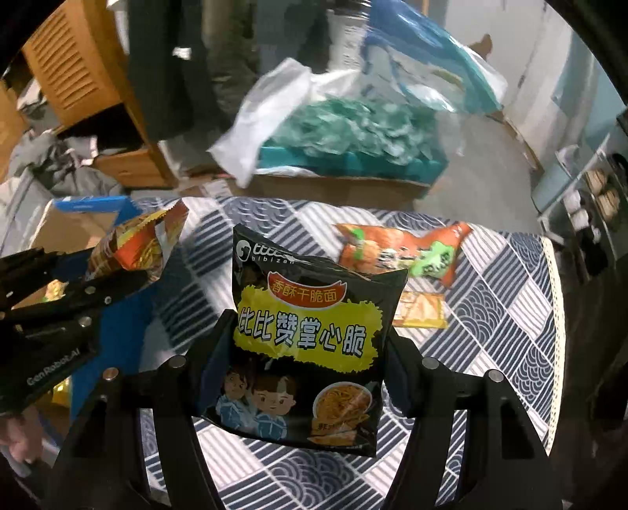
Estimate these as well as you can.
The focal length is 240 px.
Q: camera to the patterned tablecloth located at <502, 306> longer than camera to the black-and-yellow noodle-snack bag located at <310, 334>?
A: yep
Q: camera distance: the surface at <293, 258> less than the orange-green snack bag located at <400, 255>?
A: yep
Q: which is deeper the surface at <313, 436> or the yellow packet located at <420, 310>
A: the yellow packet located at <420, 310>
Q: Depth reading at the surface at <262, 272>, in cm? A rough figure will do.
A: 10 cm
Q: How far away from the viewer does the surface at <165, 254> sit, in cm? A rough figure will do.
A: 14 cm
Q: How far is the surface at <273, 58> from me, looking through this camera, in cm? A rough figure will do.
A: 32 cm
